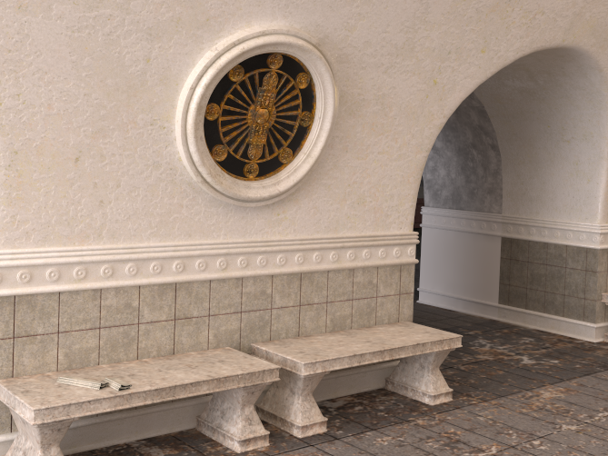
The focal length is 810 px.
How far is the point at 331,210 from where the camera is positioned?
598 centimetres

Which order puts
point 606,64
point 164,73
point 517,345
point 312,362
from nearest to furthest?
point 164,73
point 312,362
point 606,64
point 517,345

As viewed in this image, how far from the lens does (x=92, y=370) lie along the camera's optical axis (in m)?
4.90

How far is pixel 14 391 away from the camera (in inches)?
176

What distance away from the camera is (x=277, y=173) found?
220 inches

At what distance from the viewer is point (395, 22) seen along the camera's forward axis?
5572mm

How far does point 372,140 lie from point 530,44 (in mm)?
1649

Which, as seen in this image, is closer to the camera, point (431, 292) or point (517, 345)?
point (517, 345)

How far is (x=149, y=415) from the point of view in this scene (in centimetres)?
526

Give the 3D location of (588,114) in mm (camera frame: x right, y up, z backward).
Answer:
(2858, 1134, -7882)

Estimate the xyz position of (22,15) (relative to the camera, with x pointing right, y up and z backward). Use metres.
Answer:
(-1.46, 1.10, -4.24)

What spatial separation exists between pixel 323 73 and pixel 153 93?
1179 millimetres

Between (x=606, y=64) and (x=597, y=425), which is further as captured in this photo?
(x=606, y=64)

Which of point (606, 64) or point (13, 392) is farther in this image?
point (606, 64)

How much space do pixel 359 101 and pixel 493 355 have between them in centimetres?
310

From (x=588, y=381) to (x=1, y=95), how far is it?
5.09 m

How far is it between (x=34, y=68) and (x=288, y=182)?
6.12ft

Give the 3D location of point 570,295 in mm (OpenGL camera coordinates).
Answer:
(2844, -726, -8491)

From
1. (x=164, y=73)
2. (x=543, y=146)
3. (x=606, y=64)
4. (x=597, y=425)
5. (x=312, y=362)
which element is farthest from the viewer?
(x=543, y=146)

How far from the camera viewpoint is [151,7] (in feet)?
15.0

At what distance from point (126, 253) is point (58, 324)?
57cm

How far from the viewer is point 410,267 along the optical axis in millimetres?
6544

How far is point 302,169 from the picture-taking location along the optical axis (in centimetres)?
563
